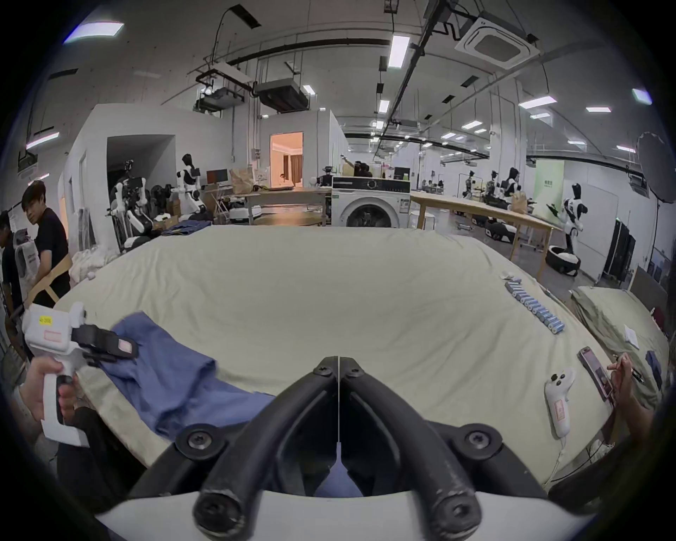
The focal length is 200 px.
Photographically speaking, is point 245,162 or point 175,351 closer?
point 175,351

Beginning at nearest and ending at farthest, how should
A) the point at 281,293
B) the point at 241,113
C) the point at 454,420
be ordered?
the point at 454,420, the point at 281,293, the point at 241,113

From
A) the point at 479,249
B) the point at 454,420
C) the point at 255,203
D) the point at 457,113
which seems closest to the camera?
the point at 454,420

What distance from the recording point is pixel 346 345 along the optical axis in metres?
0.324

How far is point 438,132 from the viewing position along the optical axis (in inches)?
240.74

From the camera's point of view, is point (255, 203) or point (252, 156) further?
point (252, 156)

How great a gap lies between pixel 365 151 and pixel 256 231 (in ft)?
24.575

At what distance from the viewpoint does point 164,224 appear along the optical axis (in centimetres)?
226.2

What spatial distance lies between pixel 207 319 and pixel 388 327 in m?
0.370

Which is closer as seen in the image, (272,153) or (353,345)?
(353,345)

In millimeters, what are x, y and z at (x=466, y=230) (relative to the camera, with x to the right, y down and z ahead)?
(2879, -910, 3847)

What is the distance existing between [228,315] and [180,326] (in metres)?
0.112

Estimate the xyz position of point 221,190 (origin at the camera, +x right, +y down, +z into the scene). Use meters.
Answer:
(-2.727, -1.881, 3.937)

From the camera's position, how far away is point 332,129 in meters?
5.393

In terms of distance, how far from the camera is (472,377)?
0.804 feet

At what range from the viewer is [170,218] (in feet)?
7.859

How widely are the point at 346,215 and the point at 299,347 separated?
4.228 feet

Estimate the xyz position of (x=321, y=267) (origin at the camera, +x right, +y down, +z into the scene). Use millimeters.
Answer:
(-51, -11, 599)

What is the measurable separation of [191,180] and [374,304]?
13.602 feet

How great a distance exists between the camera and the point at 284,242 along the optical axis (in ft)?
2.677

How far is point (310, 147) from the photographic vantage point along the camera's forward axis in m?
5.430

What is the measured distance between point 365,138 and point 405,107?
2.191 metres

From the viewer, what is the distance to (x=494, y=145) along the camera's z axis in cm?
409.5
